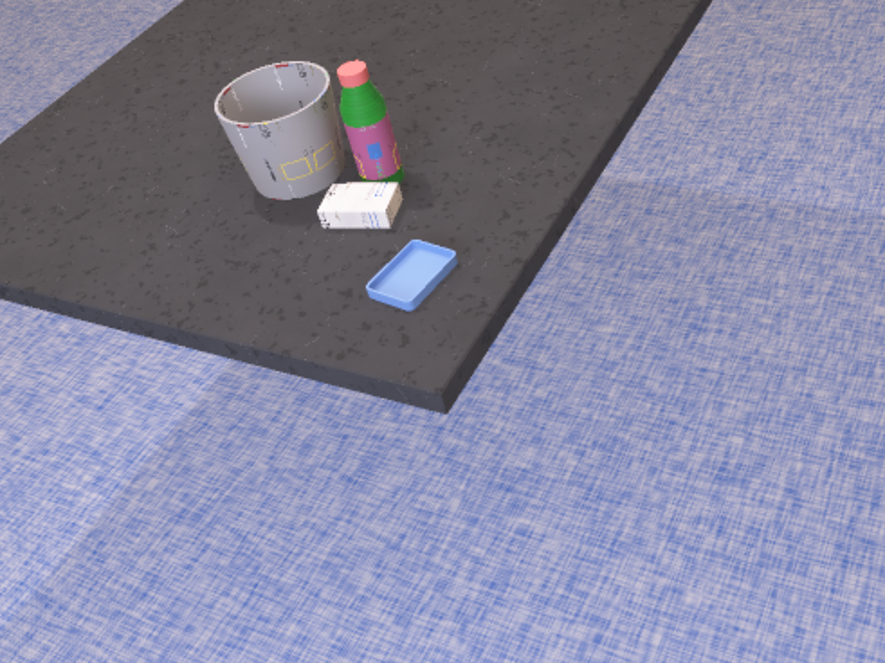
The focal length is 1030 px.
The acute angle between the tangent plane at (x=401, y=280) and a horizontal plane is 0°.
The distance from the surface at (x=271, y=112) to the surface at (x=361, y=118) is 17 cm.
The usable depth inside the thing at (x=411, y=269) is 1 cm.
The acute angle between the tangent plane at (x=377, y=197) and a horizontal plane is 1°.
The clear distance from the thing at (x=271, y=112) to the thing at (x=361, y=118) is 2 cm.
